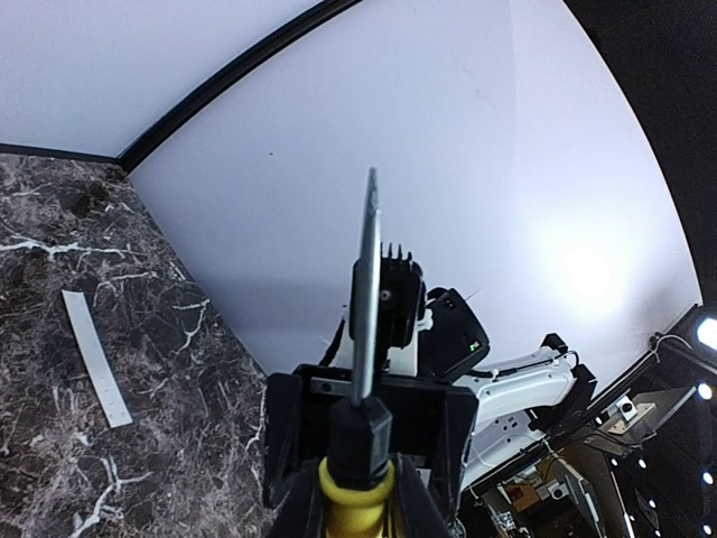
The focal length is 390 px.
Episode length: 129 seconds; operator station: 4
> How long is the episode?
129 seconds
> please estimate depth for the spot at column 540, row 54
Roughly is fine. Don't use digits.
sixty-three centimetres
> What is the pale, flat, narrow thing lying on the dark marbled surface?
A white strip
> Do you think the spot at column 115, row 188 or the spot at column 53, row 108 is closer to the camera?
the spot at column 53, row 108
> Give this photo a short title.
Robot gripper holding a screwdriver
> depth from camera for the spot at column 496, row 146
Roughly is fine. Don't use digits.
sixty-six centimetres
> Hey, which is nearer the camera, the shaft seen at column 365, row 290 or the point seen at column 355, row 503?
the point seen at column 355, row 503
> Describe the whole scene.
A black gripper holds a screwdriver upright in front of the camera. To the left is a dark marble-patterned surface with a white strip on it, and plain white panels rise behind. A white and black robot arm is on the right, with bright lights along the edge.
